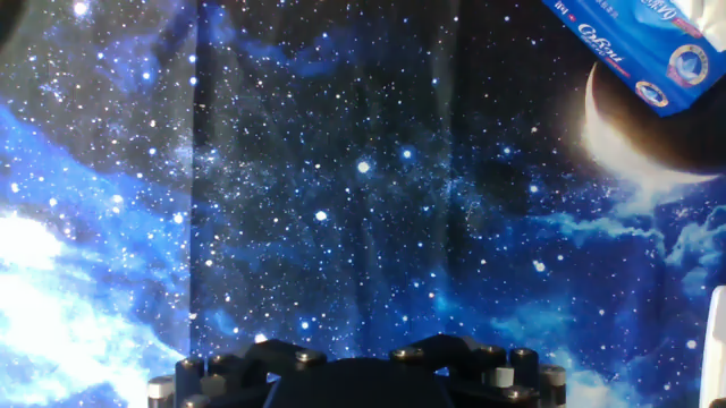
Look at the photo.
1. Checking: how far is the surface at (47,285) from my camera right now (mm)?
Around 414 mm.
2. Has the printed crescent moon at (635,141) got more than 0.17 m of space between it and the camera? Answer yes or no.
Yes.
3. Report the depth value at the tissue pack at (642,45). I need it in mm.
Around 383 mm.
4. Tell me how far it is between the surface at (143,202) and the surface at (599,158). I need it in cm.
Around 37.2 cm.
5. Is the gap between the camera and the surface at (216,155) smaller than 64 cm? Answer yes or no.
Yes.
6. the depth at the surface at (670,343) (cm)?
Around 42.5 cm.
